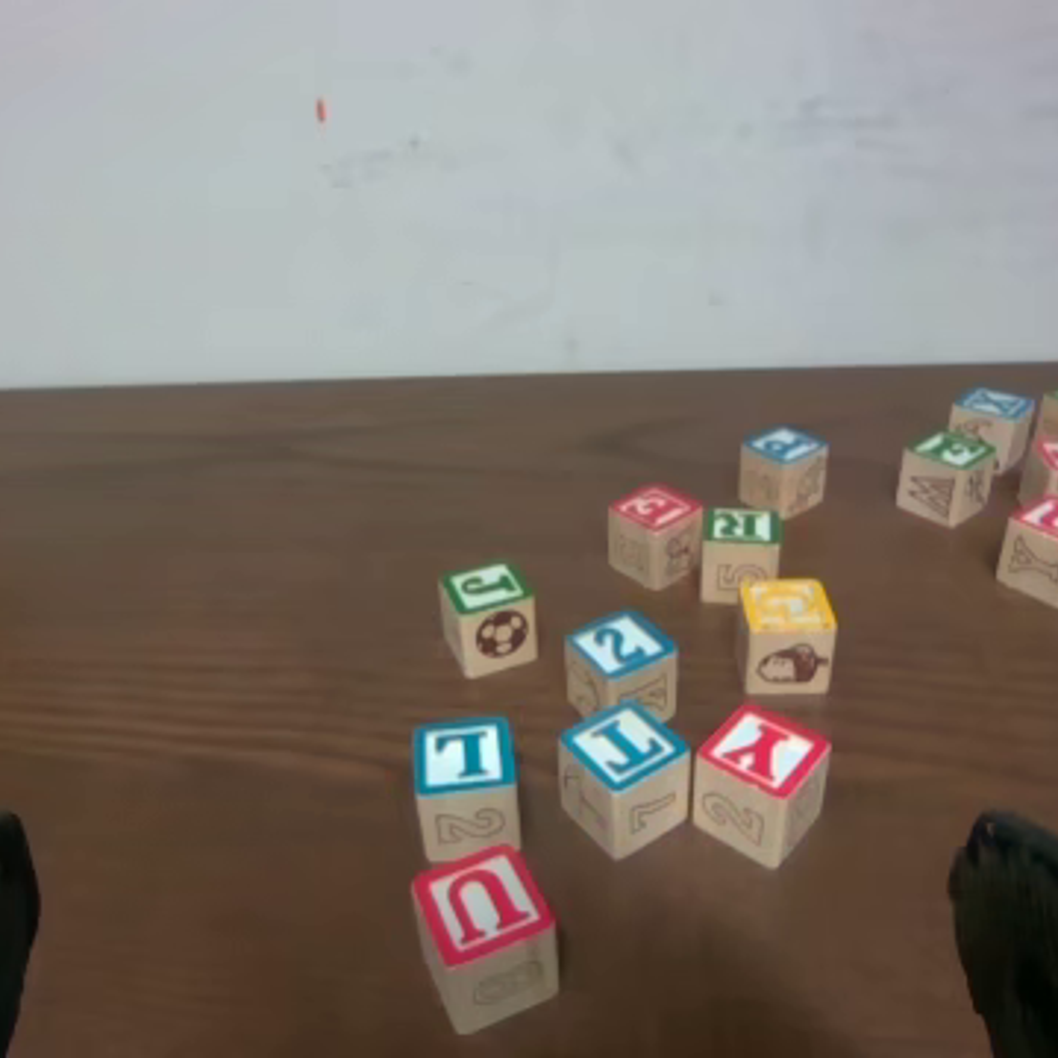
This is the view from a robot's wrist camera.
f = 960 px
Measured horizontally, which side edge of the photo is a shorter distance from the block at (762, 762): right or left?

Right

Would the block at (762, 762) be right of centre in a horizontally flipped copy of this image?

No

